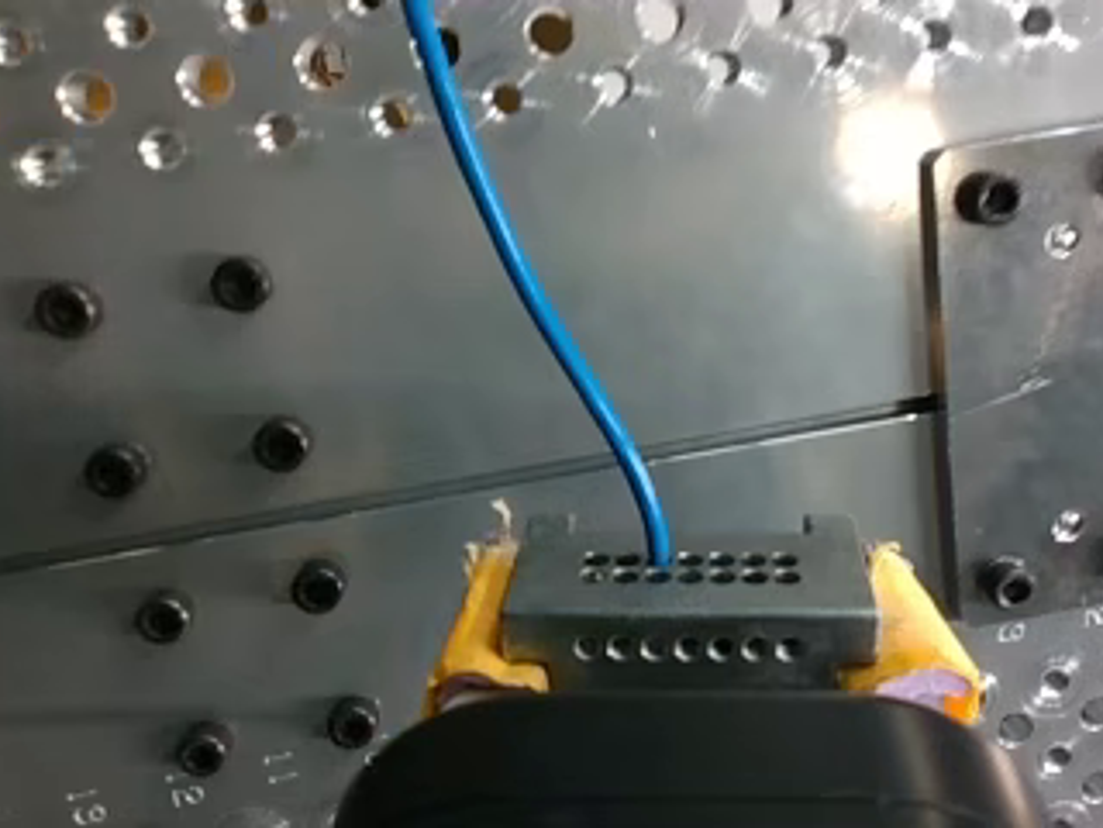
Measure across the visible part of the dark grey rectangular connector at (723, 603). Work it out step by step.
Actual size ≈ 3.9 cm
Endpoints: (508, 603), (873, 603)
Size in pixels = 873 − 508 = 365 px
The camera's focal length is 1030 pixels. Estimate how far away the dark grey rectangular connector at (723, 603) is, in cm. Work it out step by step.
Distance from the camera = focal length × actual size ÷ size in pixels = 1030 × 3.9 ÷ 365 = 11.0 cm
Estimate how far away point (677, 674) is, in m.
0.111
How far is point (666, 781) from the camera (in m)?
0.075
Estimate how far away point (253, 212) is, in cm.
18.7
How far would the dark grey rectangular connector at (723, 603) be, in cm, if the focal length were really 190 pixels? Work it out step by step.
Distance from the camera = focal length × actual size ÷ size in pixels = 190 × 3.9 ÷ 365 = 2.0 cm
